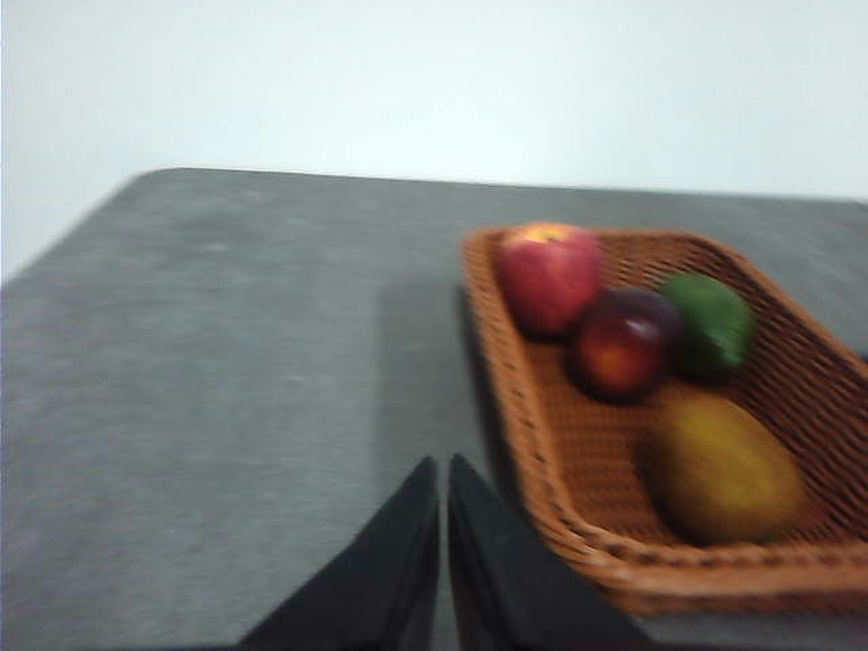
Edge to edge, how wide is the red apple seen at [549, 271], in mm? 64
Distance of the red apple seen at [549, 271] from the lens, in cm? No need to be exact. 38
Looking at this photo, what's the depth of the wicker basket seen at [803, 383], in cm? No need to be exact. 34
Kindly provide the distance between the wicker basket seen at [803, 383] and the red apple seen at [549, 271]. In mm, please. 151
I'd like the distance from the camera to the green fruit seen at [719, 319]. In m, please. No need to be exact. 0.36
